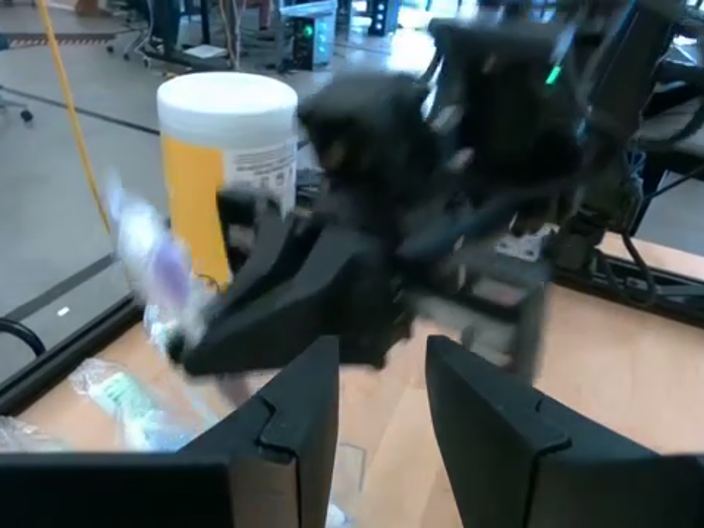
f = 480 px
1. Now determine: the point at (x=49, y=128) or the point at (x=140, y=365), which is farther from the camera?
point at (x=49, y=128)
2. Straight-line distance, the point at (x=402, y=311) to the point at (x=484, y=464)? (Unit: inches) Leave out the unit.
4.8
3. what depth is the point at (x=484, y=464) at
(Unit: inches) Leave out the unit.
2.9
